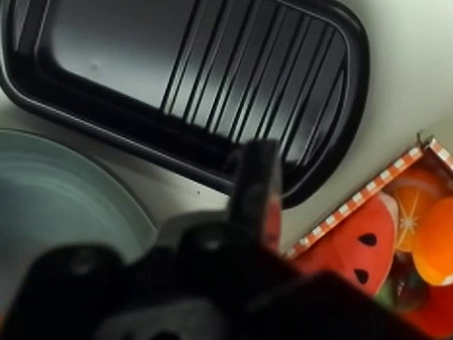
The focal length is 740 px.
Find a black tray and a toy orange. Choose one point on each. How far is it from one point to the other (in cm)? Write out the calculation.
Black tray: pixel (165, 48), depth ≈ 52.2 cm
Toy orange: pixel (444, 237), depth ≈ 42.3 cm
Gap in the image plane ≈ 21.2 cm
Depth gap = 52.2 - 42.3 = 9.9 cm
Total distance = sqrt(gap in the image plane^2 + depth gap^2) = sqrt(21.2^2 + 9.9^2) = 23.4 cm
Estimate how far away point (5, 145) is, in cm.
53.7
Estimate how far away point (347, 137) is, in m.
0.489
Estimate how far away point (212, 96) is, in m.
0.524
